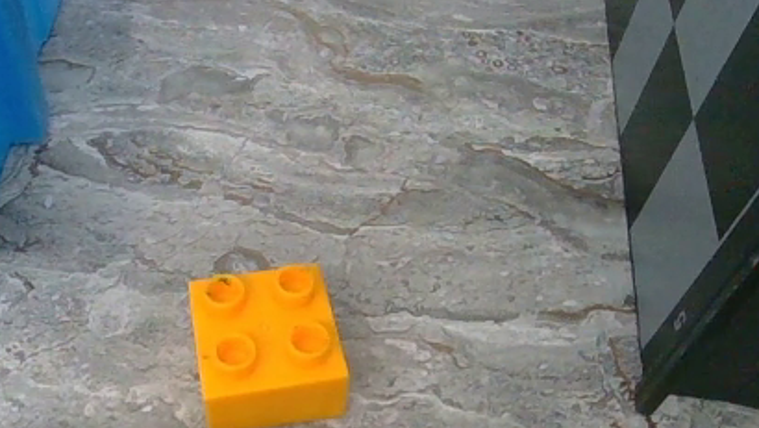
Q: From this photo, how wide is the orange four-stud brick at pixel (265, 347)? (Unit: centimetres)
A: 3.1
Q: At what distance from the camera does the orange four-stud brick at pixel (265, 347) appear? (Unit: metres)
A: 0.159
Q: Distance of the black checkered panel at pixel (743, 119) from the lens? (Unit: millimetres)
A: 145
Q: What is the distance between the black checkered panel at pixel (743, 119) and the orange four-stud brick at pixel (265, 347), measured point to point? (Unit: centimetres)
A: 10.9
